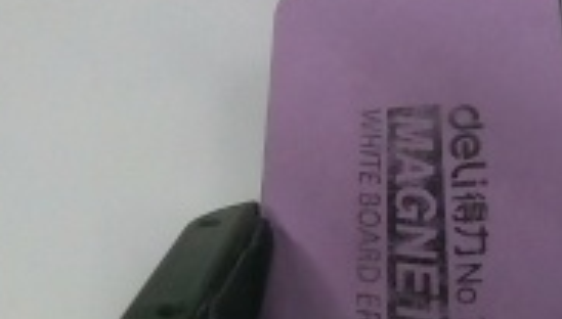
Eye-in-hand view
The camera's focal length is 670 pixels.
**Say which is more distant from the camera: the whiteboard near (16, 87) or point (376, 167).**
whiteboard near (16, 87)

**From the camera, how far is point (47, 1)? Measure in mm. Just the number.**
185

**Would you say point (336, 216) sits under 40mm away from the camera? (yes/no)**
no

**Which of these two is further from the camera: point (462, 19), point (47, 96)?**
point (47, 96)

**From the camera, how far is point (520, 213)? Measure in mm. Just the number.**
82

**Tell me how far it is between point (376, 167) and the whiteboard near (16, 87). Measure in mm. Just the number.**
113

